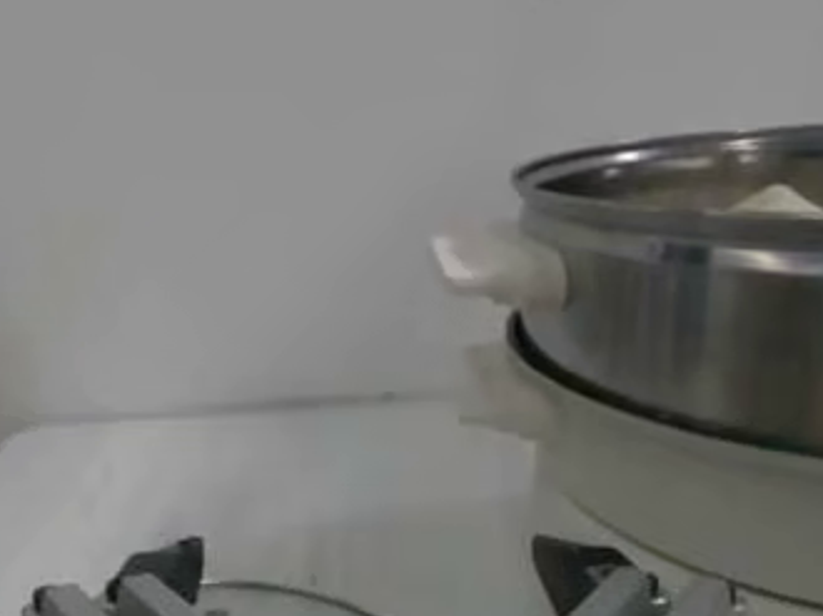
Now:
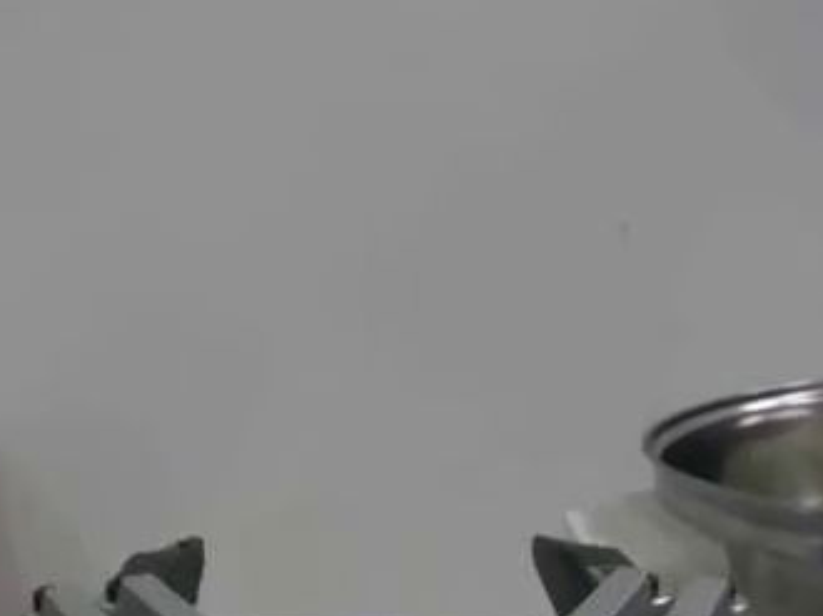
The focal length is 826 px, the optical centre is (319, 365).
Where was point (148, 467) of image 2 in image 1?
[47, 217]
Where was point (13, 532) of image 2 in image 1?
out of view
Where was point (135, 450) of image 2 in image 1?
[33, 199]
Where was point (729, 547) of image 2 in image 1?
[563, 254]
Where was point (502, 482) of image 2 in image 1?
[400, 243]
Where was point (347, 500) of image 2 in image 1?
[248, 255]
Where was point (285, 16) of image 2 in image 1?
out of view
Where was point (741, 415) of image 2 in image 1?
[616, 160]
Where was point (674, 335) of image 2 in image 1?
[579, 99]
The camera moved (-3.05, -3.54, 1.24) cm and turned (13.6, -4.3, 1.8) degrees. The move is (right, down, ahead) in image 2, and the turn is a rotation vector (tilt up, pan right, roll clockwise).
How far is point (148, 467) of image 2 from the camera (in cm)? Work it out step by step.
In image 1: (47, 217)
Lens distortion: small
Corrected for the turn = (47, 217) rotated by (-13.6, 4.3, -1.8) degrees = (116, 423)
Disparity in y = 423 − 467 = -44 px
Pixels from centre = 423 − 365 = 58 px
Depth = (focal length × move down − pixels from centre × move ahead) / disparity = (826 × (-3.54) − 58 × 1.24) / (-44) = (-2924.04 − 71.92) / (-44) = -2995.96 / (-44) = 68.1 cm
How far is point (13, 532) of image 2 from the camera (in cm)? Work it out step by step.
In image 1: out of view, so can't triangulate
Estimated depth ≈ 70.4 cm
